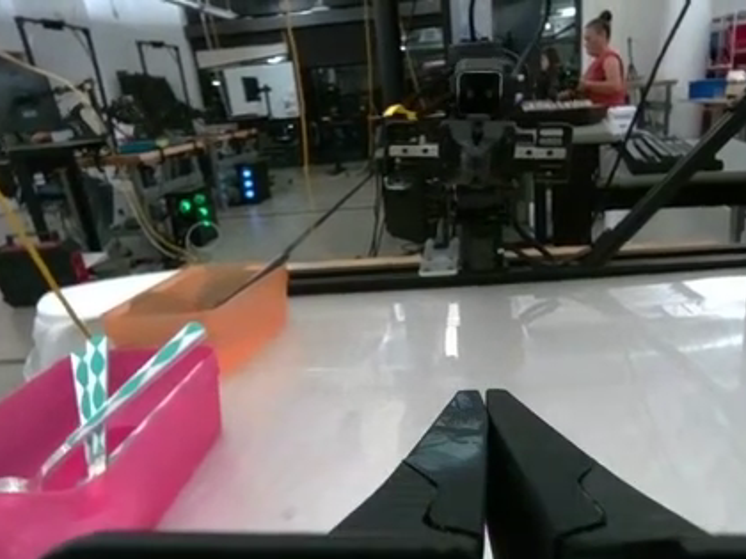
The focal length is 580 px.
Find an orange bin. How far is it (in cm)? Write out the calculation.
Position in the image: (246, 320)
Opposite edges: (103, 319), (285, 319)
Apparent span = 285 - 103 = 182 px
Actual span ~ 18.1 cm
Depth = focal length * actual span / apparent span = 580 * 18.1 / 182 = 57.7 cm
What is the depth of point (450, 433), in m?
0.086
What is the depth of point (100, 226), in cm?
350.6
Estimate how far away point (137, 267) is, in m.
3.522
